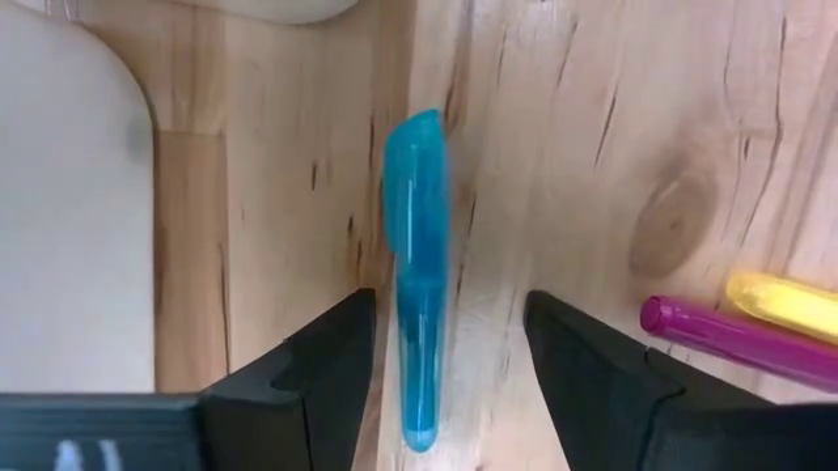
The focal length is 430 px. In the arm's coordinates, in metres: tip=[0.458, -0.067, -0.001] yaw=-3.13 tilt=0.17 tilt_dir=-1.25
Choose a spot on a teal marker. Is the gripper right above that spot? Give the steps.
Teal marker: pixel (415, 281)
Spot straight below the gripper: (461, 313)
Offset right in the image ≈ -0.010 m
Offset up in the image ≈ 0.014 m
Image right, in the arm's axes = (cos(yaw), sin(yaw)) = (cos(-3.13), sin(-3.13)) = (-1.000, -0.012)
Image up, in the arm's axes = (-sin(yaw), cos(yaw)) = (0.012, -1.000)
Move = offset right * image right + offset up * image up = -0.010 * (-1.000, -0.012) + 0.014 * (0.012, -1.000) = (0.010, -0.014) m
Goal = tip + move = (0.458, -0.067) + (0.010, -0.014) = (0.468, -0.081) m
Length of the move = sqrt(0.010^2 + (-0.014)^2) = 0.017 m
Lined up (within 0.02 m)? 0.017 < 0.02, so yes
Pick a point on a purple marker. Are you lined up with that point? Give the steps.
Purple marker: pixel (727, 340)
Spot straight below the gripper: (461, 313)
Offset right in the image ≈ 0.053 m
Offset up in the image ≈ 0.002 m
Image right, in the arm's axes = (cos(yaw), sin(yaw)) = (cos(-3.13), sin(-3.13)) = (-1.000, -0.012)
Image up, in the arm's axes = (-sin(yaw), cos(yaw)) = (0.012, -1.000)
Move = offset right * image right + offset up * image up = 0.053 * (-1.000, -0.012) + 0.002 * (0.012, -1.000) = (-0.053, -0.003) m
Goal = tip + move = (0.458, -0.067) + (-0.053, -0.003) = (0.405, -0.070) m
Length of the move = sqrt((-0.053)^2 + (-0.003)^2) = 0.053 m
Lined up (within 0.02 m)? 0.053 >= 0.02, so no
